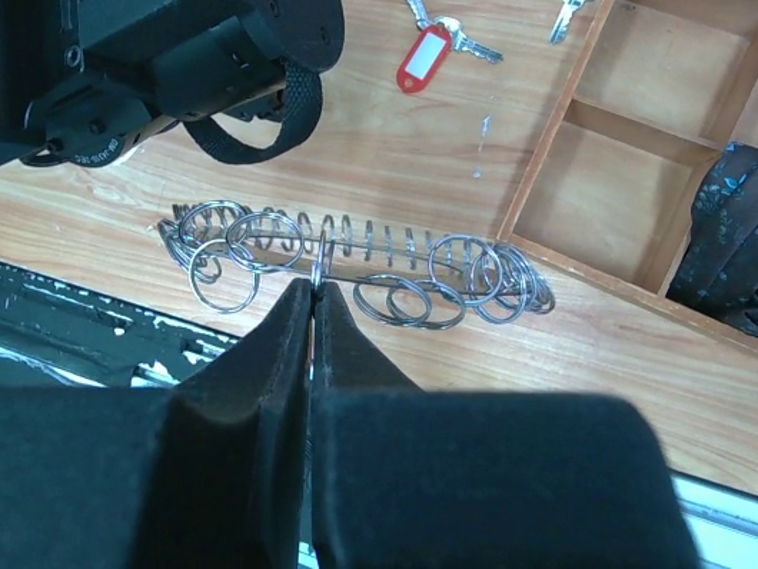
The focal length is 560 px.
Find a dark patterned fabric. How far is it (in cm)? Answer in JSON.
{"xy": [738, 275], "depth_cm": 25.9}
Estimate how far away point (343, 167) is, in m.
0.38
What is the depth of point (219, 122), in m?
0.41
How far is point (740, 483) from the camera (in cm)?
31.4
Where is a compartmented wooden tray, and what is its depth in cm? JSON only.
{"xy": [688, 67], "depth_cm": 33.4}
